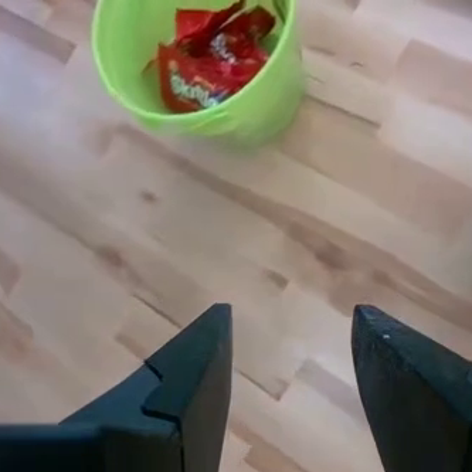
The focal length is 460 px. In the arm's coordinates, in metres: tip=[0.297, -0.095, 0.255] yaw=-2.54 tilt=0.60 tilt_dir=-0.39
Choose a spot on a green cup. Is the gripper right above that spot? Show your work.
Green cup: at (135, 21)
Going straight down, the gripper lands at: (393, 320)
Offset right in the picture ≈ -0.170 m
Offset up in the picture ≈ 0.224 m
Picture right, in the arm's axes = (cos(yaw), sin(yaw)) = (cos(-2.54), sin(-2.54)) = (-0.824, -0.566)
Picture up, in the arm's axes = (-sin(yaw), cos(yaw)) = (0.566, -0.824)
Move = offset right × picture right + offset up × picture up = -0.170 × (-0.824, -0.566) + 0.224 × (0.566, -0.824) = (0.267, -0.088) m
New position = tip + move = (0.297, -0.095) + (0.267, -0.088) = (0.564, -0.183) m
Length of the move = √(0.267² + (-0.088)²) = 0.281 m
Lined up (within 0.02 m)? 0.281 ≥ 0.02, so no
